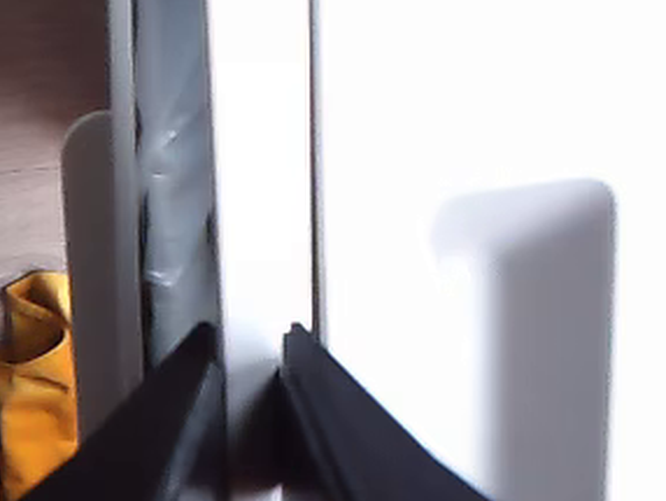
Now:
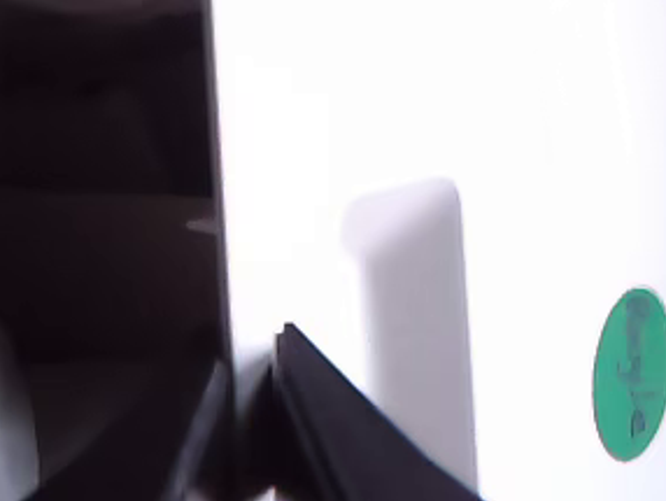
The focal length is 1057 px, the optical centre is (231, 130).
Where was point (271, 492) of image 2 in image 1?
moved
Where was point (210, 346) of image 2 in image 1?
on the gripper
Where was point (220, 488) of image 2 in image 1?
on the gripper
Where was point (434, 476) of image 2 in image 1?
on the gripper
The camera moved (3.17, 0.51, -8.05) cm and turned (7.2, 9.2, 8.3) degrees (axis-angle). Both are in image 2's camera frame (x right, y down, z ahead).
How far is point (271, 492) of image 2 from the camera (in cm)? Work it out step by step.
Match in image 1: it moved, so can't triangulate
Estimated depth ≈ 12.0 cm
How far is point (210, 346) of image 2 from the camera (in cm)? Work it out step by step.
Match in image 1: it moves with the camera, so can't triangulate
Estimated depth ≈ 12.1 cm
